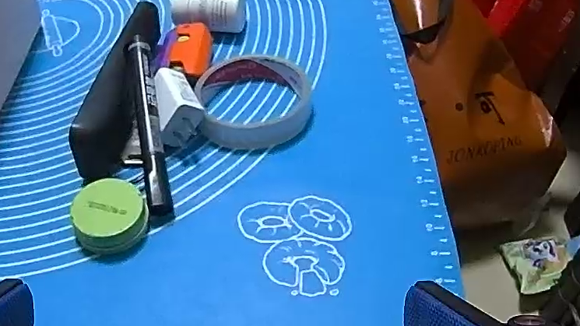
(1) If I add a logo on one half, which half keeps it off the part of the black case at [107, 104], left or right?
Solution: right
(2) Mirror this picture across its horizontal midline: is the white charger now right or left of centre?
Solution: left
